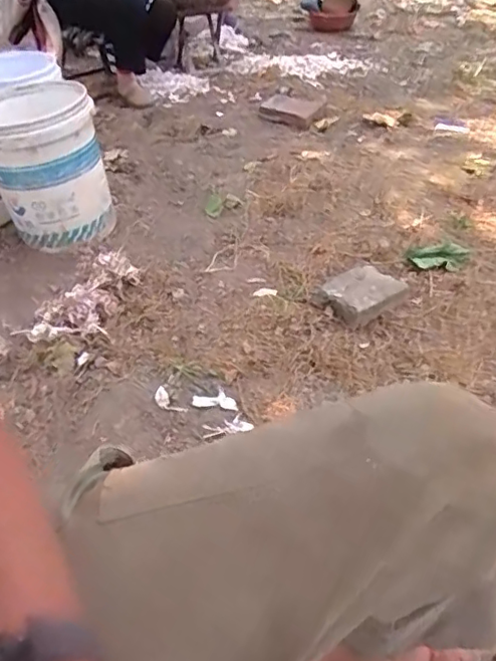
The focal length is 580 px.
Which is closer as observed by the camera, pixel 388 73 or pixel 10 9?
pixel 10 9

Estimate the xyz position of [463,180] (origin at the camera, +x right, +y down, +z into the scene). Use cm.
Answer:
(63.0, -44.1, 170.3)

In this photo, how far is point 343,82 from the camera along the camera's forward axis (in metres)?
2.428

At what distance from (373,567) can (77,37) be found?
95.58 inches

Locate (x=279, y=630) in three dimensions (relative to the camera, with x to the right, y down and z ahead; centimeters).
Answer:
(1.8, 17.7, 35.4)

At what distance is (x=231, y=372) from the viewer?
1159 millimetres

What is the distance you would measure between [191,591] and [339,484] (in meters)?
0.113

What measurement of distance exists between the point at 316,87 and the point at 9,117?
1444mm

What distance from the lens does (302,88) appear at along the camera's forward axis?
241.0 cm

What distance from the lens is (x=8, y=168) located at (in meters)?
1.387

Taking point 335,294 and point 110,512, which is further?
point 335,294

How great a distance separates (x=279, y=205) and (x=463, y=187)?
0.535 meters

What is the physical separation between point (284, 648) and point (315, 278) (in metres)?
1.077

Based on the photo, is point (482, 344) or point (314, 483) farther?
point (482, 344)

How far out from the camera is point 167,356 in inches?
47.81

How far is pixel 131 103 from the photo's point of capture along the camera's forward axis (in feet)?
8.059

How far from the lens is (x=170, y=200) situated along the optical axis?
1740mm

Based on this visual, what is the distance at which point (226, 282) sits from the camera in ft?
4.538

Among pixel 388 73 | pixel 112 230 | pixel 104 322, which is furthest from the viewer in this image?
pixel 388 73

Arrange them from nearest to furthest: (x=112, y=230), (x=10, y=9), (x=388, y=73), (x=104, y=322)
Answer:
(x=104, y=322)
(x=112, y=230)
(x=10, y=9)
(x=388, y=73)

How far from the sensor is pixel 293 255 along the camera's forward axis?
147.6cm

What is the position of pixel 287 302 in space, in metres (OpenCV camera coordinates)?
(0.089, -0.063, 1.310)

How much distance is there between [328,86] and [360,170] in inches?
35.16
